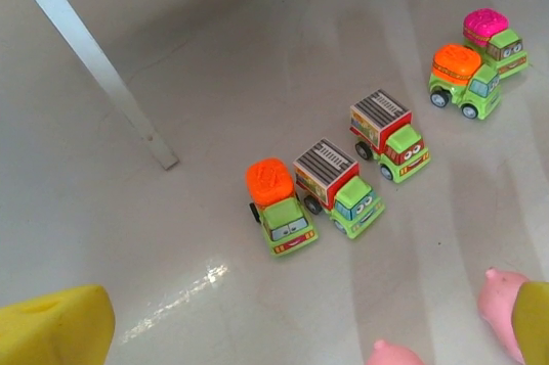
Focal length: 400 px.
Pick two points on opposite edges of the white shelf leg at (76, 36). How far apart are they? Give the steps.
Actual size: about 1.2 cm
Edges: (68, 43), (87, 28)
Size in pixels = sqrt((87 - 68)^2 + (43 - 28)^2) = 24 px
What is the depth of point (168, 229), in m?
0.262
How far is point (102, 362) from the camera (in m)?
0.092
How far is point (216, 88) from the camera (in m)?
0.339
